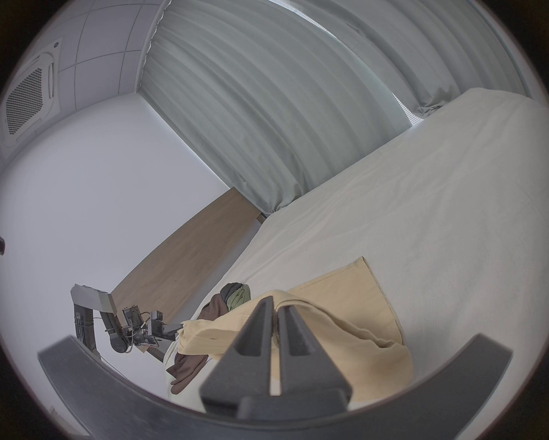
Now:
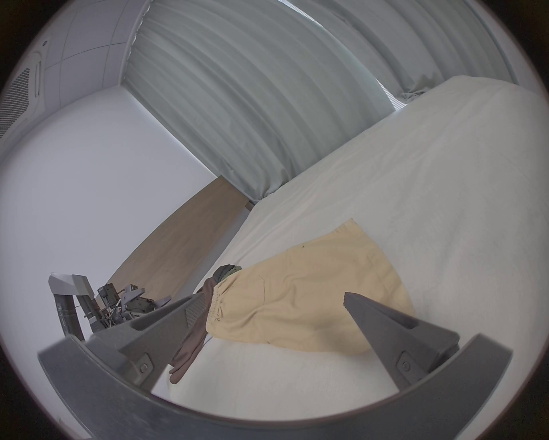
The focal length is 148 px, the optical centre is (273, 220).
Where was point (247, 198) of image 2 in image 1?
[259, 211]
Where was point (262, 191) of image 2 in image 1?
[274, 205]
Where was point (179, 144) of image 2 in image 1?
[193, 154]
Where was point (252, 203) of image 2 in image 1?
[264, 216]
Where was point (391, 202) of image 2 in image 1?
[407, 241]
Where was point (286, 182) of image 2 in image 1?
[299, 197]
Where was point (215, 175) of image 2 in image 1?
[228, 187]
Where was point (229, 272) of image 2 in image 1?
[236, 292]
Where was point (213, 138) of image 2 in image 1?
[227, 150]
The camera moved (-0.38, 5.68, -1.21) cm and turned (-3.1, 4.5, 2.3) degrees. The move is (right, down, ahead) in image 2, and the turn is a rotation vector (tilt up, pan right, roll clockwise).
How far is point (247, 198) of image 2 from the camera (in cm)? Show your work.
Same point in image 1: (259, 211)
Lens distortion: small
With the camera's turn undone = (259, 211) rotated by (3.1, -4.5, -2.3) degrees = (247, 204)
Parallax in y = 204 - 198 = 6 px, too small to triangulate
Depth: about 149.7 cm
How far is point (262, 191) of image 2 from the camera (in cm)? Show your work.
Same point in image 1: (274, 205)
Lens distortion: small
With the camera's turn undone = (274, 205) rotated by (3.1, -4.5, -2.3) degrees = (262, 197)
Parallax in y = 197 - 191 = 6 px, too small to triangulate
Depth: about 141.2 cm
